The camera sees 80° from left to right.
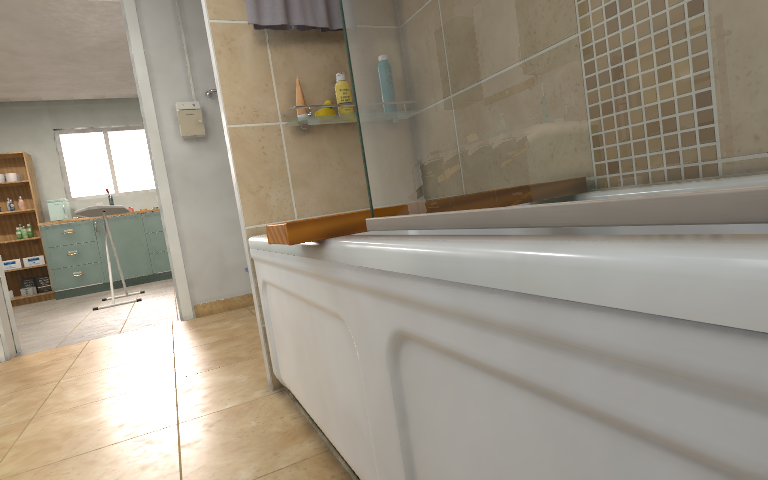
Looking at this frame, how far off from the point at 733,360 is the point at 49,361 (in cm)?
292.7

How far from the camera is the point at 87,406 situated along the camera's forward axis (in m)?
1.614

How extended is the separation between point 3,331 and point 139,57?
175.2 centimetres

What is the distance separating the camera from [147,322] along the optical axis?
304.3 cm

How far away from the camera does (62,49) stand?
4.222 m

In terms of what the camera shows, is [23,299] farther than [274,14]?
Yes

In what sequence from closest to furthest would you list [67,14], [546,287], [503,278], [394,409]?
[546,287]
[503,278]
[394,409]
[67,14]

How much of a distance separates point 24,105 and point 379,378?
6.732 m

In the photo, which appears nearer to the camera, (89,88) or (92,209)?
(92,209)

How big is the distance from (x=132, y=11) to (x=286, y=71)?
6.321 feet

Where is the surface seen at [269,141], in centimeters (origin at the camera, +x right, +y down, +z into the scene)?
(-37.3, -32.0, 147.8)

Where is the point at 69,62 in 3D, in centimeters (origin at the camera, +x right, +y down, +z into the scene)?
(-314.3, -177.4, 454.0)

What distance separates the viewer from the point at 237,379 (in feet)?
5.451

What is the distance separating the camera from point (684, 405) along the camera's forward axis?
0.246m

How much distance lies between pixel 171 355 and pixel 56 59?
3921 millimetres

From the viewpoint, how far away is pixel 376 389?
2.175ft

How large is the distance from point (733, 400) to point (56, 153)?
6.942 metres

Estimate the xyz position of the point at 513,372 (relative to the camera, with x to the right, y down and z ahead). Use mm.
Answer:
(106, 109, 373)

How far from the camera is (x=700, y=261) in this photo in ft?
0.715

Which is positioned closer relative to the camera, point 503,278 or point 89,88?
point 503,278

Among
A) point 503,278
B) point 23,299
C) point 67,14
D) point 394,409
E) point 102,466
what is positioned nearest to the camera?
point 503,278

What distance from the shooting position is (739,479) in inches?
9.25

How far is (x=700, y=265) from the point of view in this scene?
8.57 inches
